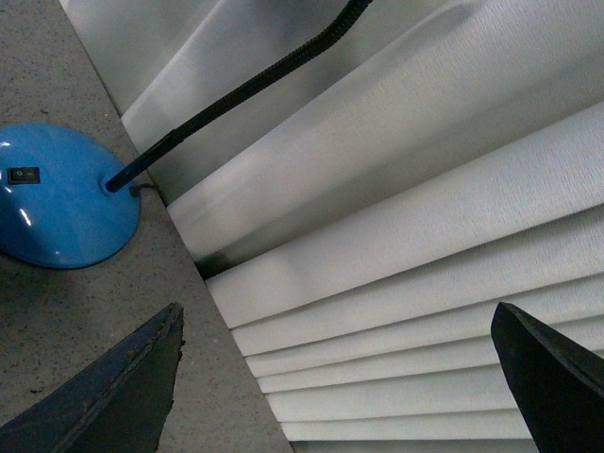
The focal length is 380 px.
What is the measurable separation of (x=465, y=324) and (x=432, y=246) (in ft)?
0.205

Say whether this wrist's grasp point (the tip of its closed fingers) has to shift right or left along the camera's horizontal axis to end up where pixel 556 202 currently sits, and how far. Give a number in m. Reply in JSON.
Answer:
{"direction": "right", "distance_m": 0.136}

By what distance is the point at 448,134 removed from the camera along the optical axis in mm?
267

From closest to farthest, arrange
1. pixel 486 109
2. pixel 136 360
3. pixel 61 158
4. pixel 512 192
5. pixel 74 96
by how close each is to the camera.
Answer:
pixel 136 360 < pixel 512 192 < pixel 486 109 < pixel 61 158 < pixel 74 96

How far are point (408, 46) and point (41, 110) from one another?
345mm

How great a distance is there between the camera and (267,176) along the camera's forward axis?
1.084 feet

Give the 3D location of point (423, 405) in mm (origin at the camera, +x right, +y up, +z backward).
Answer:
(100, -145, -309)

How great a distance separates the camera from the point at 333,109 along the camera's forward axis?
0.902 feet

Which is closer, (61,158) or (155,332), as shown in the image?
(155,332)

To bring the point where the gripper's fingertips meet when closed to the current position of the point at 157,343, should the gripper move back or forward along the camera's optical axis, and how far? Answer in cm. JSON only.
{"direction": "back", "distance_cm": 1.9}

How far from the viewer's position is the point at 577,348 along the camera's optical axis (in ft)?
0.259

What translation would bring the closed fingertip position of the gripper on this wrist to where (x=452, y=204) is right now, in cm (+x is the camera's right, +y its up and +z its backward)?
(9.3, 4.0, -15.1)

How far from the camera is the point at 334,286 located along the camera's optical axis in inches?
12.64

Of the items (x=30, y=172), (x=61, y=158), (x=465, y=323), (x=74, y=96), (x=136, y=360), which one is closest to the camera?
(x=136, y=360)

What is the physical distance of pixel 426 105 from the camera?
0.809 feet

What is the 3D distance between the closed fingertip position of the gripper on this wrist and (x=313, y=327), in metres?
0.261

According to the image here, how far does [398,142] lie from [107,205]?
0.269 metres

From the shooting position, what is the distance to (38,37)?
0.387m

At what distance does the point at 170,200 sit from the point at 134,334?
0.393 metres

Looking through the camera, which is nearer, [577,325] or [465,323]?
[577,325]

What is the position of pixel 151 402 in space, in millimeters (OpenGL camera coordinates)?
(-33, -38, -82)

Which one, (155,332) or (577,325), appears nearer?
(155,332)

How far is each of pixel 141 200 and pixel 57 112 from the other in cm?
11.7

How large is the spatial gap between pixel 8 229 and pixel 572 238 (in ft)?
1.301

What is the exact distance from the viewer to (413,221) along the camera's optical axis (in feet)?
0.883

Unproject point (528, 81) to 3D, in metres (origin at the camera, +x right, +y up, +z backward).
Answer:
(0.138, 0.092, -0.228)

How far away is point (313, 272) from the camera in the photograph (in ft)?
1.091
